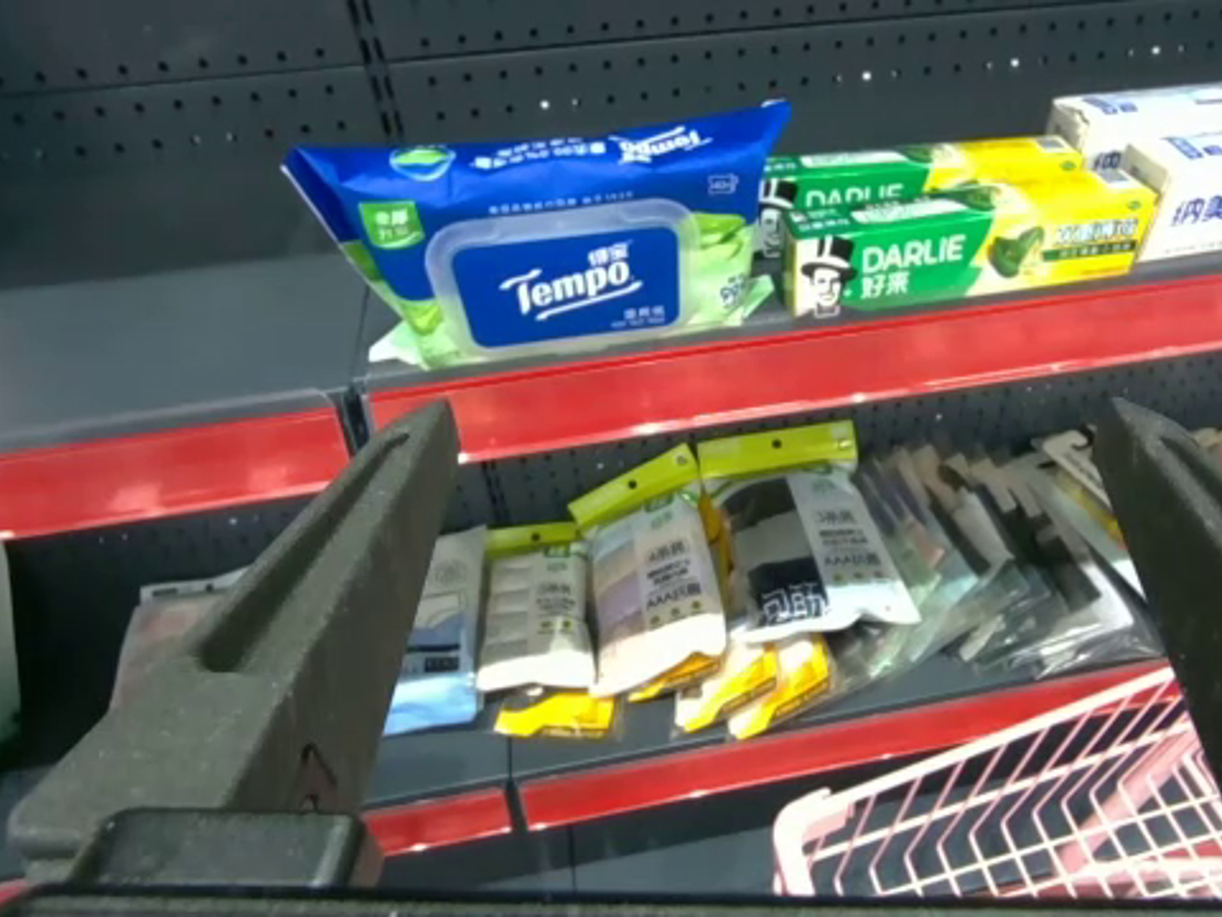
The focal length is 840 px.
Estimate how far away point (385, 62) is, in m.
0.57
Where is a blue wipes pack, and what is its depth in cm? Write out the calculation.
Location: (566, 243)
Edges: (350, 257), (756, 218)
Span in the image = √((756 − 350)² + (257 − 218)²) = 408 px
Physical span ≈ 18.2 cm
Depth = focal length × physical span / span in the image = 840 × 18.2 / 408 = 37.5 cm
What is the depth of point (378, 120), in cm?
59.0
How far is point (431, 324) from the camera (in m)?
0.38
